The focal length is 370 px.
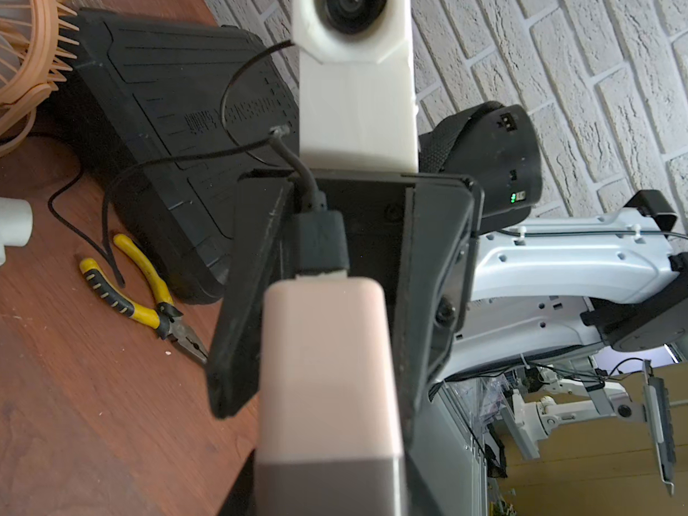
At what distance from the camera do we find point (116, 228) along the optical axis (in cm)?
34.6

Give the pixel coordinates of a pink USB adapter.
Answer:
(327, 396)

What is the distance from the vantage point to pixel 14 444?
0.24m

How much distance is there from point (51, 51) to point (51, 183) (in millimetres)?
115

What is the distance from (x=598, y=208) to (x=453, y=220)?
2.162 ft

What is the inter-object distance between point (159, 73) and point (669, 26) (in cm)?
66.8

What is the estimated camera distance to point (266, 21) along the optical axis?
64.5 centimetres

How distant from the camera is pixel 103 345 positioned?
1.015 feet

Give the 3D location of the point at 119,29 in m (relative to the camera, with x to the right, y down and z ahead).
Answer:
(-0.211, -0.202, 0.336)

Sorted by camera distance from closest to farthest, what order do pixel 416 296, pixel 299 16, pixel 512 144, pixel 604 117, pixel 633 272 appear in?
pixel 416 296
pixel 299 16
pixel 512 144
pixel 633 272
pixel 604 117

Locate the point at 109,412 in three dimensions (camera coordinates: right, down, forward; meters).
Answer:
(-0.190, 0.116, 0.299)

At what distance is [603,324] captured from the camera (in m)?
0.37

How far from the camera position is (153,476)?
1.023 feet

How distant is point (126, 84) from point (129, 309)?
0.19m

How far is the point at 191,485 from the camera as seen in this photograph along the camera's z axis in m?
0.34

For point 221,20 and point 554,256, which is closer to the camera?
point 554,256

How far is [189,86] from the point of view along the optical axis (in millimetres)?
391

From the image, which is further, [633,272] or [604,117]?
[604,117]
